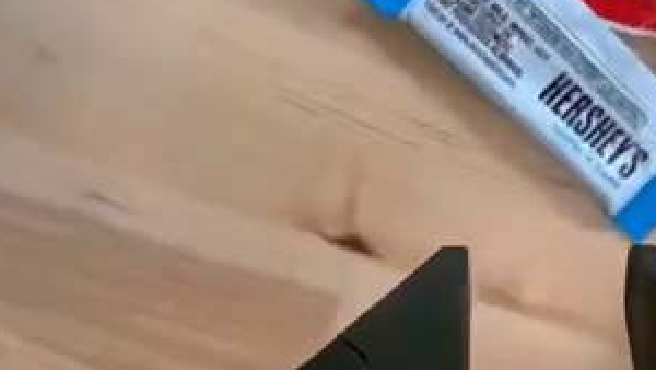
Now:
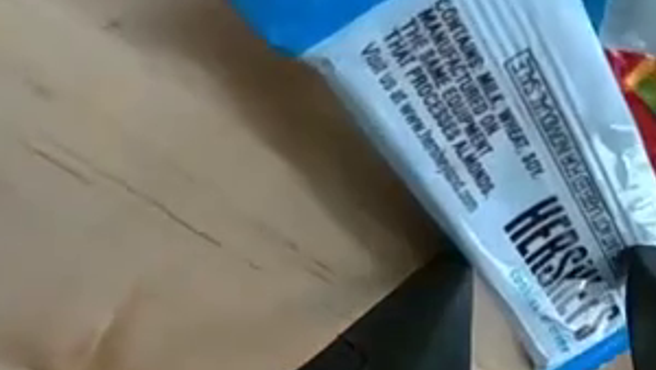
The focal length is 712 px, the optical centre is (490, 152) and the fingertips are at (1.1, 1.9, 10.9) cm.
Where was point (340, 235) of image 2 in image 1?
[449, 113]
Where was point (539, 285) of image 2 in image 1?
[577, 134]
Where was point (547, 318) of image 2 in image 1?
[592, 159]
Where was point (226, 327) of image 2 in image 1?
[406, 187]
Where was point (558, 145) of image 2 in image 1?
[553, 39]
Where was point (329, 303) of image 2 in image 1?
[456, 159]
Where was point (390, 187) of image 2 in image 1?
[466, 75]
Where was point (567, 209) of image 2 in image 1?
[576, 80]
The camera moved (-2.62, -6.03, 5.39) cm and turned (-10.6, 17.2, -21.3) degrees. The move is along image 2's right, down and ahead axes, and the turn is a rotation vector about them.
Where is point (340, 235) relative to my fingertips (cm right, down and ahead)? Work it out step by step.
In image 1: (449, 113)
Lens distortion: small
With the camera's turn undone = (449, 113) rotated by (10.6, -17.2, 21.3) degrees = (269, -82)
Parallax in y = -82 - 235 = -317 px
Pixels from centre = -82 - 152 = -234 px
Depth = (focal length * move down - pixels from centre * move ahead) / parallax = (712 * (-6.03) - (-234) * 5.39) / (-317) = (-4293.36 - (-1261.26)) / (-317) = -3032.1 / (-317) = 9.6 cm
Right of the camera = (x - centre x) * depth / focal length = (340 - 490) * 9.6 / 712 = -2.0 cm
Down from the camera = (y - centre y) * depth / focal length = (235 - 152) * 9.6 / 712 = 1.1 cm
Offset = (right, down, depth) - fingertips = (-2.0, 1.1, 9.6) - (1.1, 1.9, 10.9) = (-3.1, -0.8, -1.3) cm
Would closing now pinch that exact spot? maybe
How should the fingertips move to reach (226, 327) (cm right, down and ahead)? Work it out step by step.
In image 1: (406, 187)
Lens distortion: small
With the camera's turn undone = (406, 187) rotated by (10.6, -17.2, 21.3) degrees = (194, -25)
Parallax in y = -25 - 327 = -352 px
Pixels from centre = -25 - 152 = -177 px
Depth = (focal length * move down - pixels from centre * move ahead) / parallax = (712 * (-6.03) - (-177) * 5.39) / (-352) = (-4293.36 - (-954.03)) / (-352) = -3339.33 / (-352) = 9.5 cm
Right of the camera = (x - centre x) * depth / focal length = (226 - 490) * 9.5 / 712 = -3.5 cm
Down from the camera = (y - centre y) * depth / focal length = (327 - 152) * 9.5 / 712 = 2.3 cm
Offset = (right, down, depth) - fingertips = (-3.5, 2.3, 9.5) - (1.1, 1.9, 10.9) = (-4.6, 0.4, -1.4) cm
Would closing now pinch that exact spot? maybe
